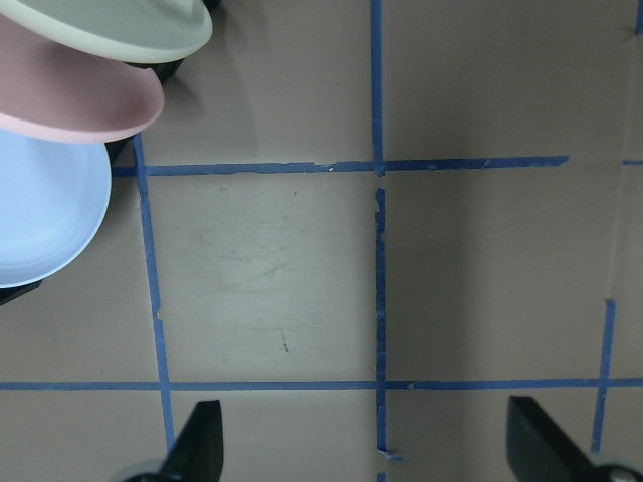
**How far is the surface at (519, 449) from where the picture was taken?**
13.5 centimeters

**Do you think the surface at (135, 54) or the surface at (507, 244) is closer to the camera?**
The surface at (135, 54)

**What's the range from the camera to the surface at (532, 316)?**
48.8 centimeters

